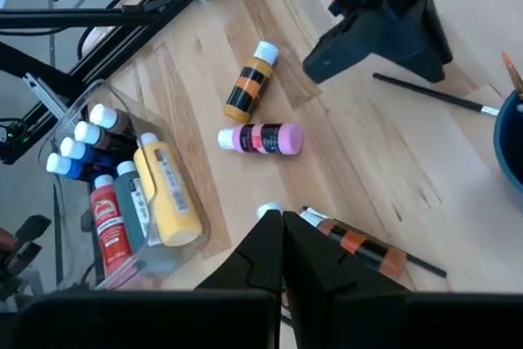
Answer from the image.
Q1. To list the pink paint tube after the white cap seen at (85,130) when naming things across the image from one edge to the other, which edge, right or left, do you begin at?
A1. left

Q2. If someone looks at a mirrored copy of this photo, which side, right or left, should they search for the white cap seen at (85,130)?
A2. right

